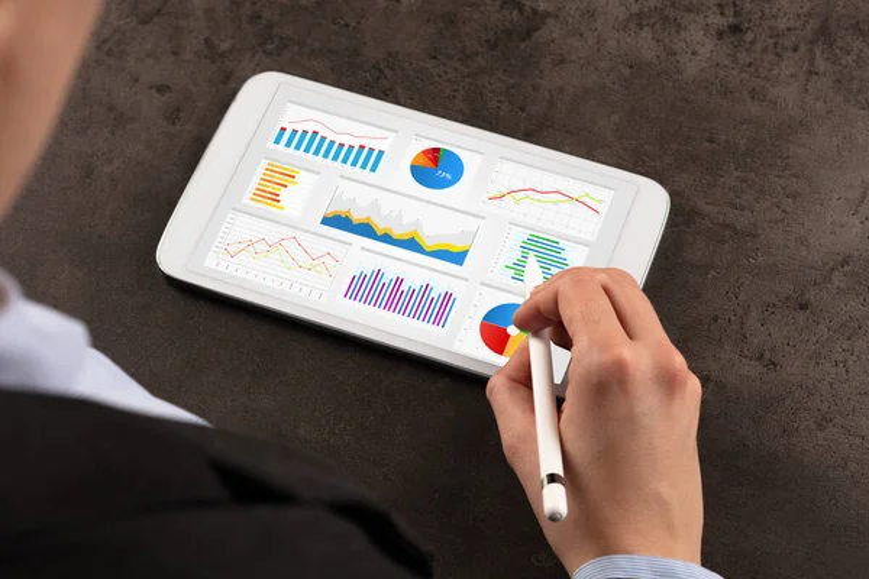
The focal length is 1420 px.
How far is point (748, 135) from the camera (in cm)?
81.2
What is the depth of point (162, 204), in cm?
79.7
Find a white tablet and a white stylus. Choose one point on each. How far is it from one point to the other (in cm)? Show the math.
White tablet: at (396, 220), depth: about 78.1 cm
White stylus: at (545, 410), depth: about 65.9 cm
Offset across the image: about 11.8 cm
Depth offset = 78.1 - 65.9 = 12.2 cm
Straight-line distance = sqrt(offset across the image^2 + depth offset^2) = sqrt(11.8^2 + 12.2^2) = 17.0 cm
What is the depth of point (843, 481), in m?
0.729
